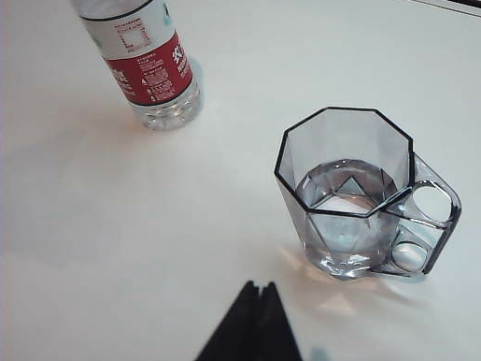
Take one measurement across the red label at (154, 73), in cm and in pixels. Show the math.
Real span ≈ 6.0 cm
Edges: (120, 86), (187, 61)
Span in the image = √((187 - 120)² + (86 - 61)²) = 72 px
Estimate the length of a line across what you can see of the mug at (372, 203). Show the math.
Real span ≈ 12.1 cm
Edges: (335, 106), (401, 275)
Span in the image = √((401 - 335)² + (275 - 106)²) = 181 px
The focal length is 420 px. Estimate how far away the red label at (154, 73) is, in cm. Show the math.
Distance = focal length · real span / span in the image = 420 · 6.0 / 72 = 35.0 cm
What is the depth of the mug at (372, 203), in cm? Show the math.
Distance = focal length · real span / span in the image = 420 · 12.1 / 181 = 28.1 cm
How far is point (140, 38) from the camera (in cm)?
32.7
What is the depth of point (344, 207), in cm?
32.7
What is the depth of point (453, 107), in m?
0.393
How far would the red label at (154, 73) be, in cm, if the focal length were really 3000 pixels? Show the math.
Distance = focal length · real span / span in the image = 3000 · 6.0 / 72 = 250.0 cm
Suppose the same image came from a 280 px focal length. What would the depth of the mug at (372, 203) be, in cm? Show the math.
Distance = focal length · real span / span in the image = 280 · 12.1 / 181 = 18.7 cm
